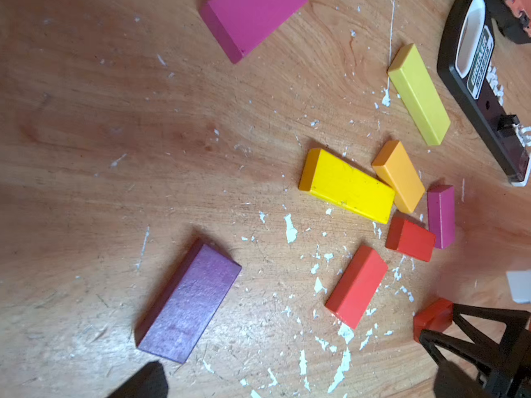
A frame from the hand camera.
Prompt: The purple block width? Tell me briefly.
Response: Approximately 3.3 centimetres.

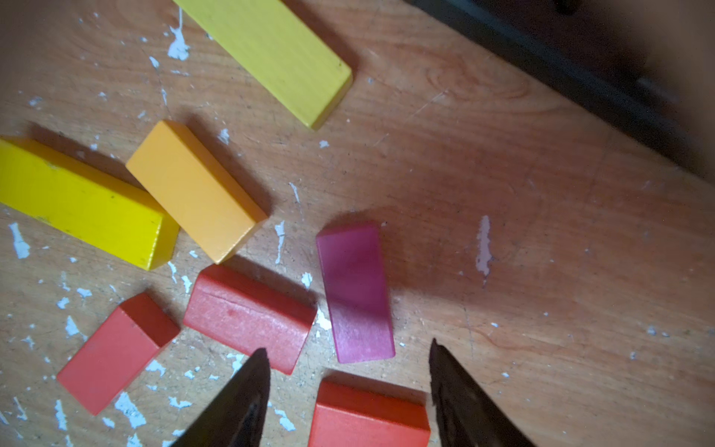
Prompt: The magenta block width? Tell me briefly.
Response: Approximately 2.9 centimetres.

